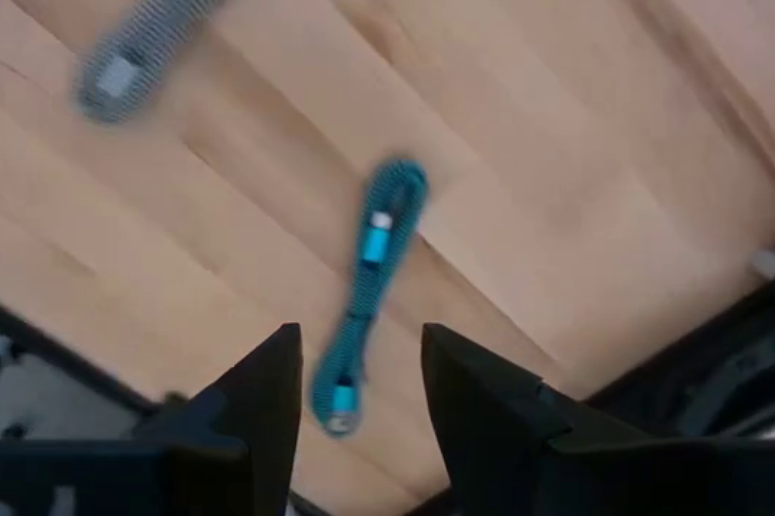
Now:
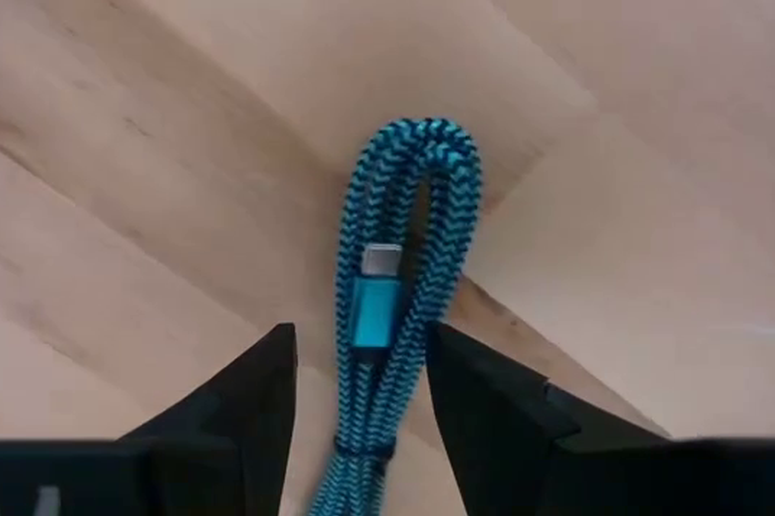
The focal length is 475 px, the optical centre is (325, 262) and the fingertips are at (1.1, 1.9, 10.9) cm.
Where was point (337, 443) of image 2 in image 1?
[349, 312]
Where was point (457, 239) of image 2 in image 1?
[417, 213]
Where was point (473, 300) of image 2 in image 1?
[420, 244]
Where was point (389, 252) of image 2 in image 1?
[385, 218]
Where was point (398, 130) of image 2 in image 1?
[395, 169]
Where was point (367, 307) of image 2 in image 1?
[372, 241]
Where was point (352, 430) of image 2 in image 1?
[358, 304]
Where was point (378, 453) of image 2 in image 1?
[369, 315]
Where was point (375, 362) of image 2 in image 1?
[373, 267]
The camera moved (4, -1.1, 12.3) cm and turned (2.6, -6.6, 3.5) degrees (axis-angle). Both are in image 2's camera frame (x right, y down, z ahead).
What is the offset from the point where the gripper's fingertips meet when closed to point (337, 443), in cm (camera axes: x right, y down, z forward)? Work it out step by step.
Match in image 1: (349, 312)
Lens distortion: small
With the camera's turn undone = (349, 312) rotated by (-2.6, 6.6, -3.5) degrees = (408, 331)
Shift in y = 331 - 443 = -112 px
Pixels from centre = 331 - 262 = 69 px
Depth = (focal length * move down - pixels from centre * move ahead) / shift = (475 * (-1.1) - 69 * 12.3) / (-112) = (-522.5 - 848.7) / (-112) = -1371.2 / (-112) = 12.2 cm
Right of the camera = (x - centre x) * depth / focal length = (337 - 325) * 12.2 / 475 = 0.3 cm
Down from the camera = (y - centre y) * depth / focal length = (443 - 262) * 12.2 / 475 = 4.6 cm
Offset = (right, down, depth) - fingertips = (0.3, 4.6, 12.2) - (1.1, 1.9, 10.9) = (-0.8, 2.7, 1.3) cm
Between the fingers? no
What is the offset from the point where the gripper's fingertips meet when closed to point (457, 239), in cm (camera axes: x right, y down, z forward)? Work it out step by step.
Match in image 1: (417, 213)
Lens distortion: small, but the shift is too small to rely on once the turn is undone
Depth ≈ 10.0 cm
Right of the camera = (x - centre x) * depth / focal length = (457 - 325) * 10.0 / 475 = 2.8 cm
Down from the camera = (y - centre y) * depth / focal length = (239 - 262) * 10.0 / 475 = -0.5 cm
Offset = (right, down, depth) - fingertips = (2.8, -0.5, 10.0) - (1.1, 1.9, 10.9) = (1.7, -2.4, -0.9) cm
Between the fingers? no
